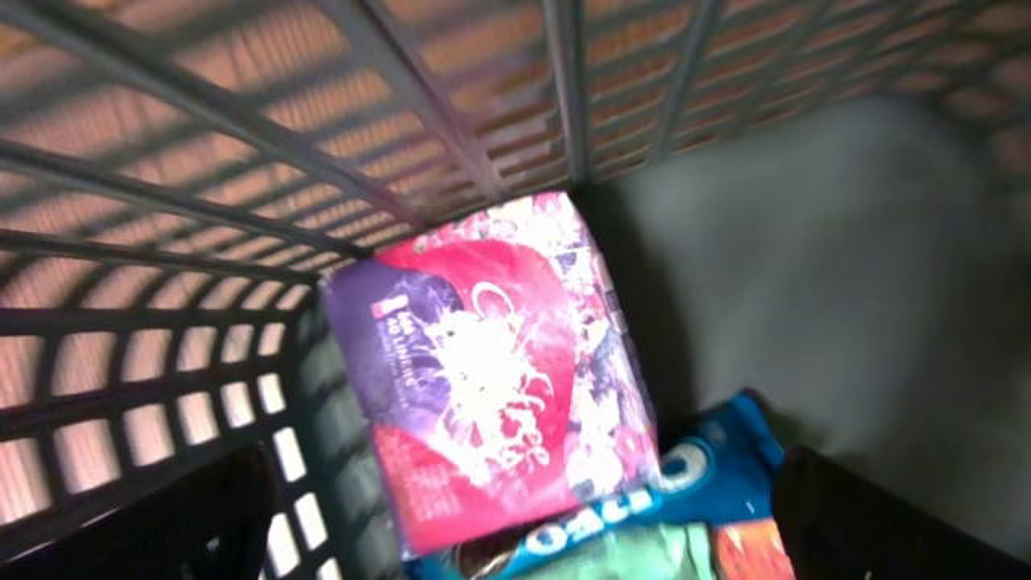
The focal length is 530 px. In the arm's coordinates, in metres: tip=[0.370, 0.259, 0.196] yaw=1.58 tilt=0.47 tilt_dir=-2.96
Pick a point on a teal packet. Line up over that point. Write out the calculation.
Teal packet: at (711, 490)
Spot straight below the gripper: (542, 375)
Gap right in the picture ≈ 0.072 m
Gap up in the picture ≈ -0.050 m
Picture right, in the arm's axes = (cos(yaw), sin(yaw)) = (cos(1.58), sin(1.58)) = (-0.009, 1.000)
Picture up, in the arm's axes = (-sin(yaw), cos(yaw)) = (-1.000, -0.009)
Move = gap right * picture right + gap up * picture up = 0.072 * (-0.009, 1.000) + (-0.050) * (-1.000, -0.009) = (0.049, 0.072) m
Target = tip + move = (0.370, 0.259) + (0.049, 0.072) = (0.419, 0.331) m
Length of the move = sqrt(0.049^2 + 0.072^2) = 0.087 m
Lined up to begin with (within 0.02 m)? 0.087 >= 0.02, so no
